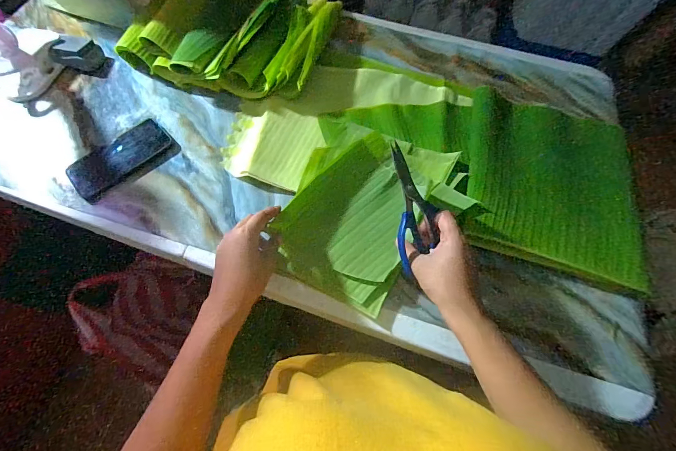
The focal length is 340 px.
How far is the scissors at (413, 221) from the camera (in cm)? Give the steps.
Opposite edges: (399, 145), (406, 276)
True span parallel to the image plane: about 16.5 cm
Span in the image = sqrt((406 - 399)^2 + (276 - 145)^2) = 131 px
Depth = focal length * true span / span in the image = 340 * 16.5 / 131 = 42.8 cm
